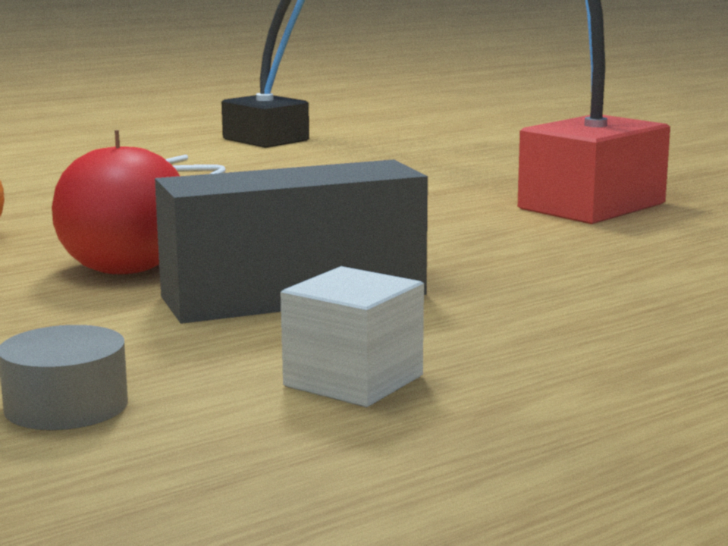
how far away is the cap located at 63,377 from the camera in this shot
50.2 cm.

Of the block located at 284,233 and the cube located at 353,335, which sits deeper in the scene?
The block.

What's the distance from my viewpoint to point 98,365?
50.9 cm.

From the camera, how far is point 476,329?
62.6 cm.

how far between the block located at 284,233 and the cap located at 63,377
17.3 cm.

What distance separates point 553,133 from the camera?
83.4 cm.

